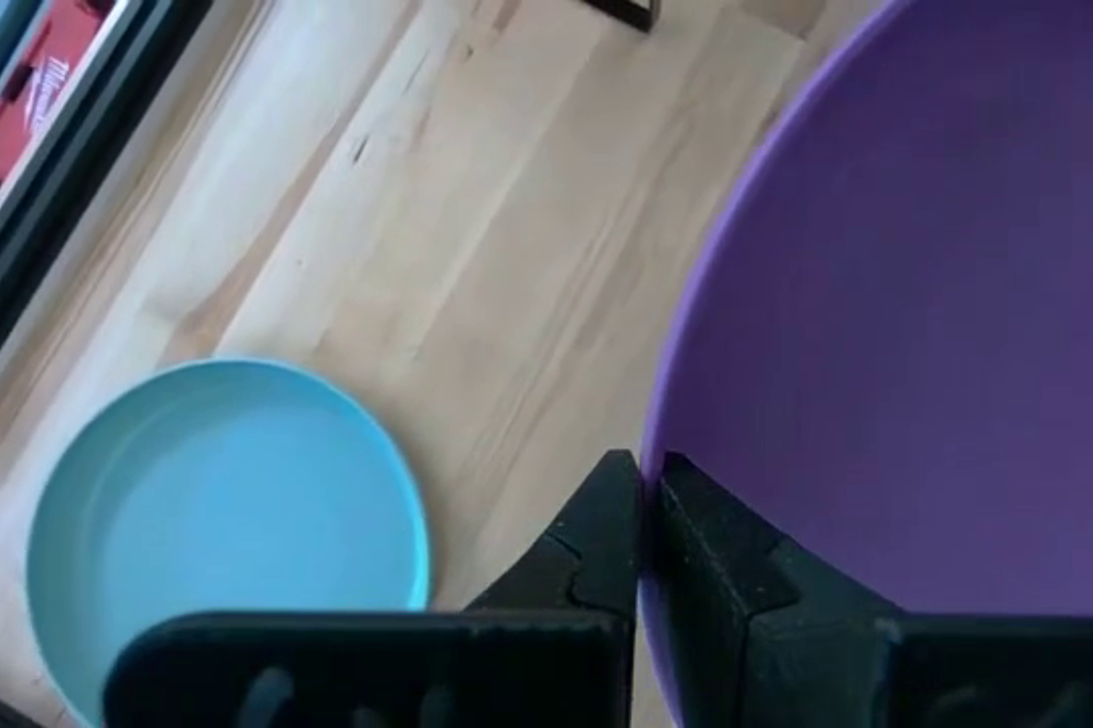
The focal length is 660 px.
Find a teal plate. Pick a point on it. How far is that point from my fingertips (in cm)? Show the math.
Where the fingertips would meet: pixel (651, 484), depth ≈ 11.0 cm
Teal plate: pixel (229, 502), depth ≈ 31.2 cm
Ahead = object depth - fingertip depth = 31.2 - 11.0 = 20.2 cm
Right of the fingertips ≈ -18.3 cm
Down from the fingertips ≈ 4.5 cm
Total distance = sqrt(ahead^2 + right^2 + down^2) = sqrt(20.2^2 + (-18.3)^2 + 4.5^2) = 27.6 cm
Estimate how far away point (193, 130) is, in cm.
33.0
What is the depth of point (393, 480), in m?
0.309
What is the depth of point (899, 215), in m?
0.119
